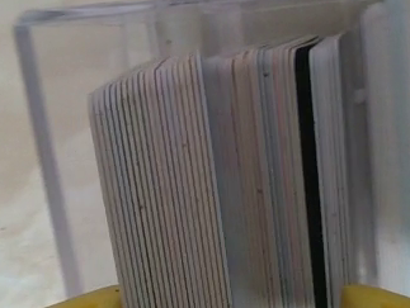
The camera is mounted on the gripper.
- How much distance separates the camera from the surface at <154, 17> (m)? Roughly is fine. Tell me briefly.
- 0.15 m or so.
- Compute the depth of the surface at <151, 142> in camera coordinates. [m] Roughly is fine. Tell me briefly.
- Depth: 0.08 m.
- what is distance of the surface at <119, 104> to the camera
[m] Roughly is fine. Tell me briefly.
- 0.08 m or so.
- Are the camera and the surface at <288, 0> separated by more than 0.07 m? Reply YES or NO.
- YES
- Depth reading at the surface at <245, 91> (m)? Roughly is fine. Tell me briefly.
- 0.09 m from the camera.
